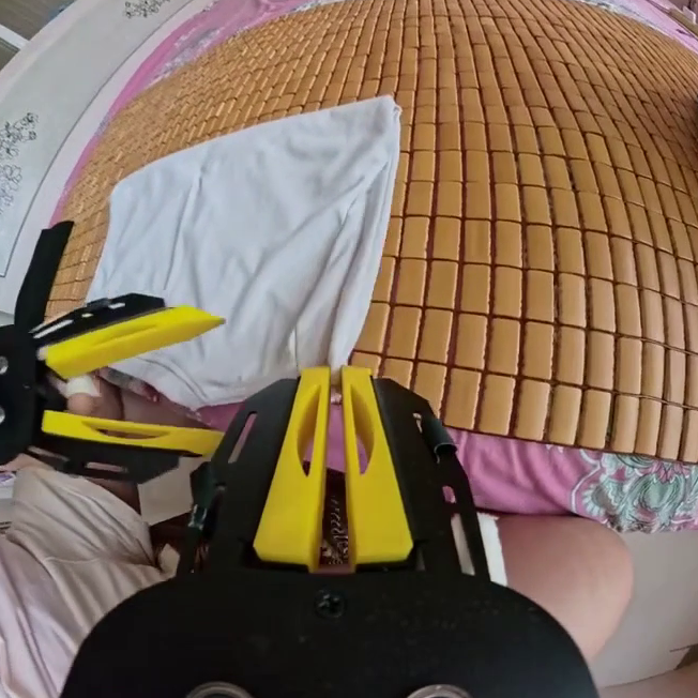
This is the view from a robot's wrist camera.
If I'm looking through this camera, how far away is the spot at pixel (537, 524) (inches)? 7 inches
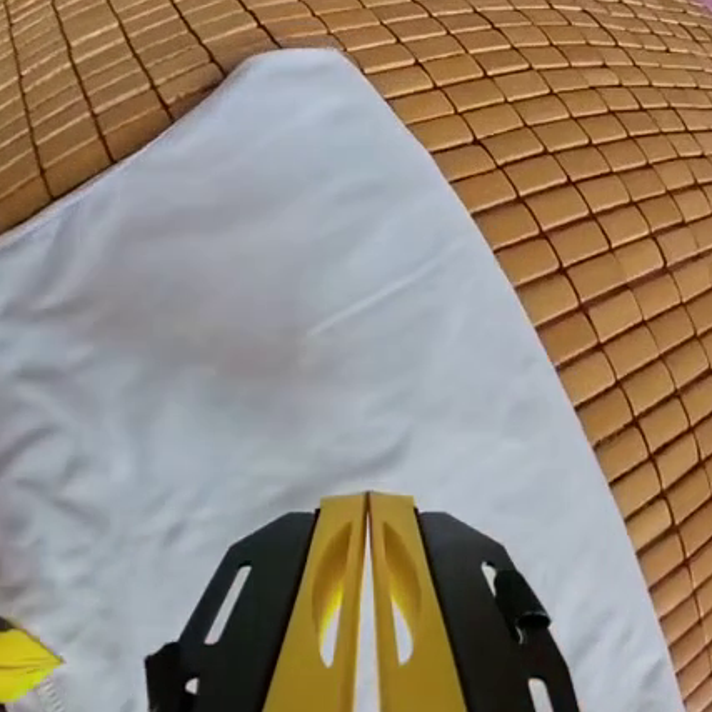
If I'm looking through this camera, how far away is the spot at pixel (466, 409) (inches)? 9 inches
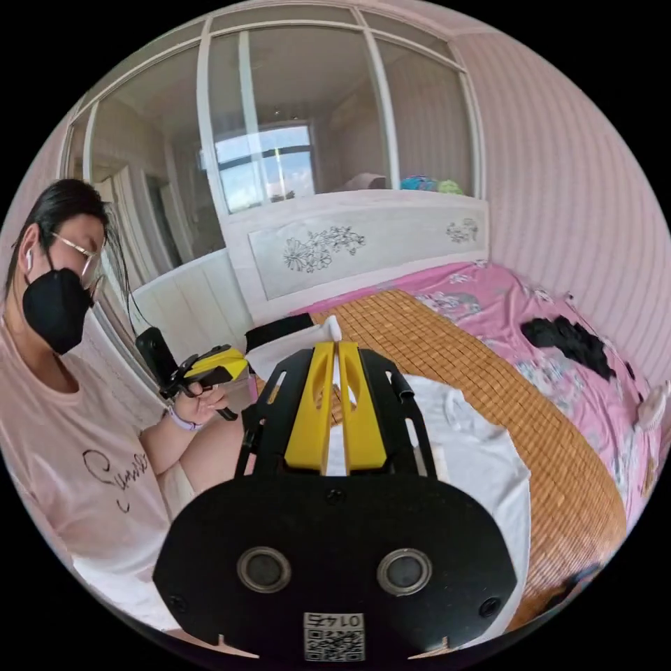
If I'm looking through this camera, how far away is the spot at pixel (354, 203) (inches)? 34 inches
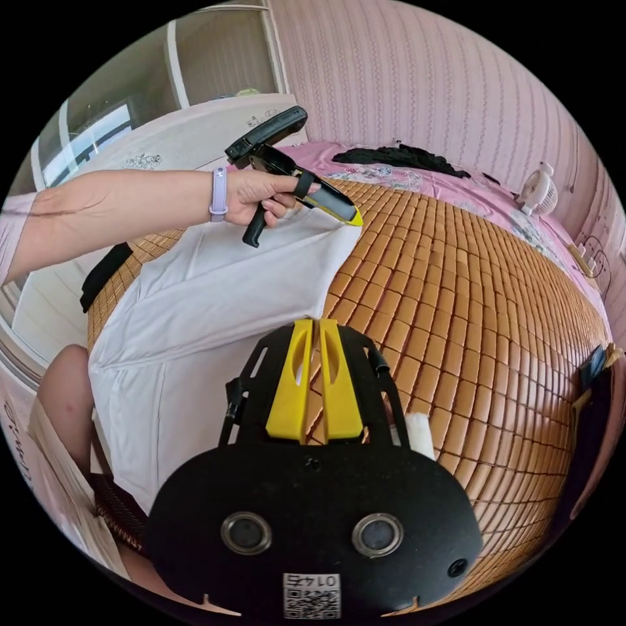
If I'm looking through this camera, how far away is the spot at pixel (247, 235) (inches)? 9 inches
